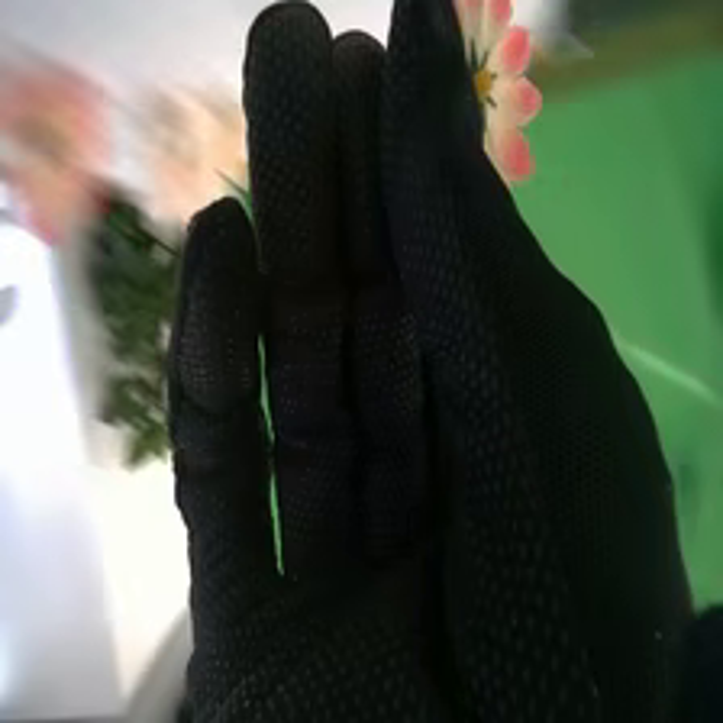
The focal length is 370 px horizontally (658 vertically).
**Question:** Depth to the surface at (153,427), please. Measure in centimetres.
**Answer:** 241.9 centimetres

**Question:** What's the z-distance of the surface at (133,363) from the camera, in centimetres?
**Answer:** 238.8 centimetres

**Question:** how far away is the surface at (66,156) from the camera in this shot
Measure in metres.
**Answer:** 0.152 metres

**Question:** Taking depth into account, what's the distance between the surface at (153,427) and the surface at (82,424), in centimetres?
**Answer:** 46.2 centimetres

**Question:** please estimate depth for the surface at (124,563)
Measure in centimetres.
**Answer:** 247.0 centimetres

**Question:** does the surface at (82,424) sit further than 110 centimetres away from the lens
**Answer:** yes

